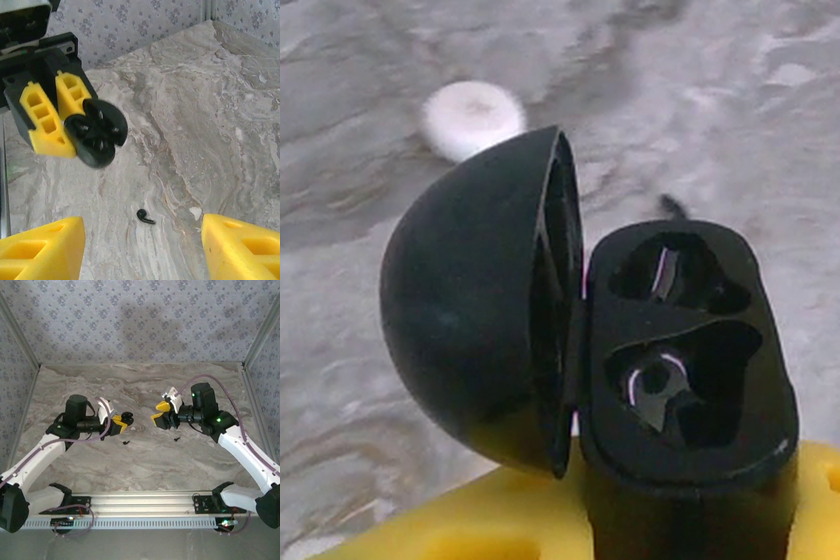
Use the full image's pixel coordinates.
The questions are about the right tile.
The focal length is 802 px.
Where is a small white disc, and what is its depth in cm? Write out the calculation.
Pixel: (472, 120)
Endpoints: (424, 137), (513, 96)
Apparent size = √((513 - 424)² + (137 - 96)²) = 98 px
Actual size ≈ 4.9 cm
Depth = focal length × actual size / apparent size = 802 × 4.9 / 98 = 40.1 cm
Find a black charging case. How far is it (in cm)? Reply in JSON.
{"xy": [684, 390], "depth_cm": 7.9}
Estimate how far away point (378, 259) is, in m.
0.354
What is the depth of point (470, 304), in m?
0.065
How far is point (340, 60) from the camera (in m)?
0.430
